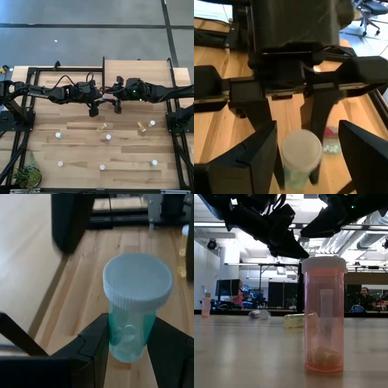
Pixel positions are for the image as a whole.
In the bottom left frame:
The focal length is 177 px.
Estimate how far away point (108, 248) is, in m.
0.422
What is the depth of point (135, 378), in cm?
23.1
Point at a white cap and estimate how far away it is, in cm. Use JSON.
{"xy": [138, 279], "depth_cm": 6.8}
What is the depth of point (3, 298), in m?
0.155
